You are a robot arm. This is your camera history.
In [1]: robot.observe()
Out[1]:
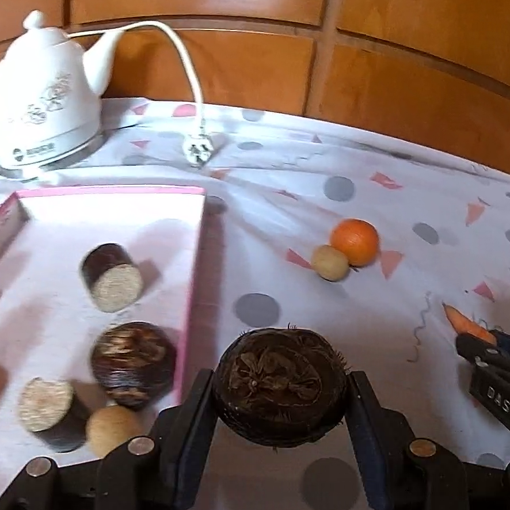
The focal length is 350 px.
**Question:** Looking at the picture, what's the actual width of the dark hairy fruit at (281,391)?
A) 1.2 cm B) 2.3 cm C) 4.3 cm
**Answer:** C)

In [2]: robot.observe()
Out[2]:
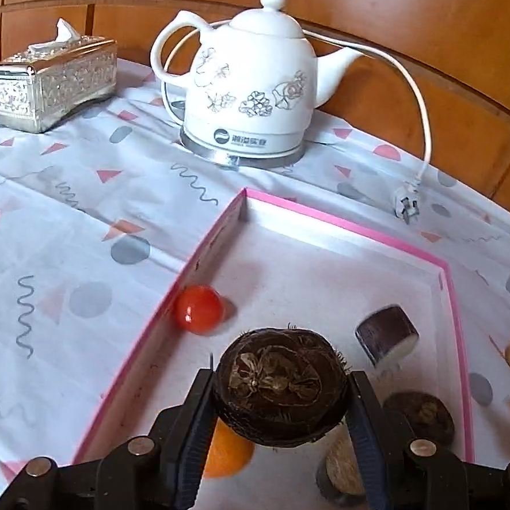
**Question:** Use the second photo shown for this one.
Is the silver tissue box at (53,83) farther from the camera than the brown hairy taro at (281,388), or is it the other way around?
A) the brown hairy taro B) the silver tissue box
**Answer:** B)

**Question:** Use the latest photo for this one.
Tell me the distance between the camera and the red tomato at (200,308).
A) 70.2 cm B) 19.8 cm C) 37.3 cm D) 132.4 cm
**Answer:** B)

